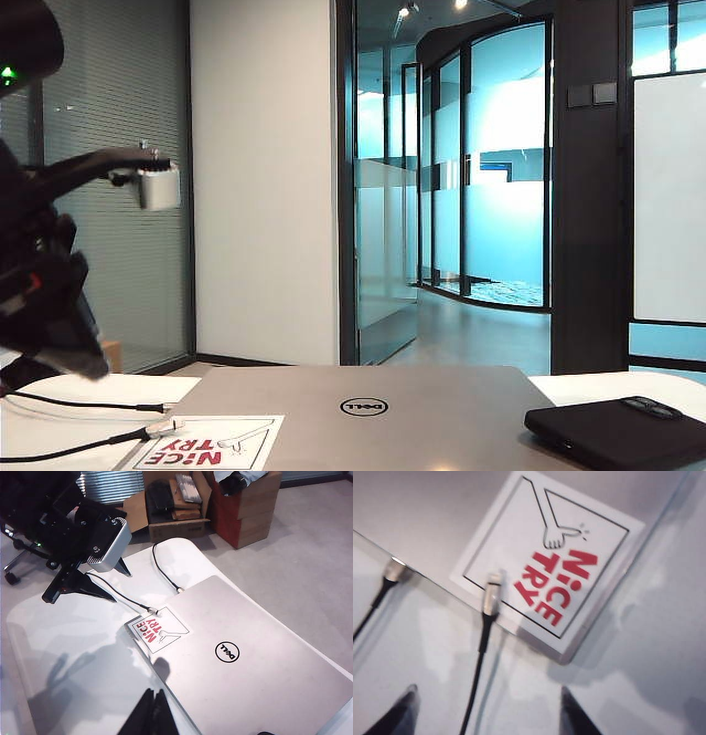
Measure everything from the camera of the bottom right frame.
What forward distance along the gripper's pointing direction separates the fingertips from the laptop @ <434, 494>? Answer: 14.2 centimeters
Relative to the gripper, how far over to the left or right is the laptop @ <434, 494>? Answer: left 4.8 centimeters
